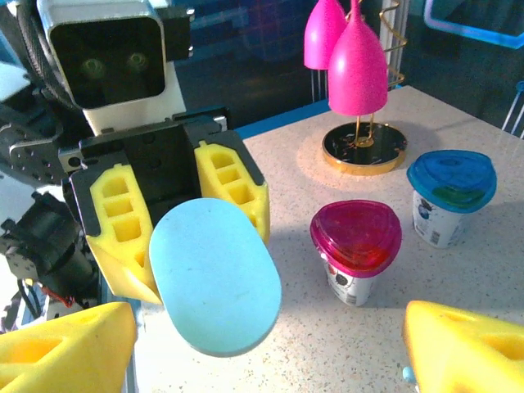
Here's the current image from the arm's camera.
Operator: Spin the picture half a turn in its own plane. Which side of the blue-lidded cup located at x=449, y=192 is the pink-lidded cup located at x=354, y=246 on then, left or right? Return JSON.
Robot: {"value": "right"}
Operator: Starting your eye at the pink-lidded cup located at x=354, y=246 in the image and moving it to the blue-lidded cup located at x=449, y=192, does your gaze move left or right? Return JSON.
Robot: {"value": "right"}
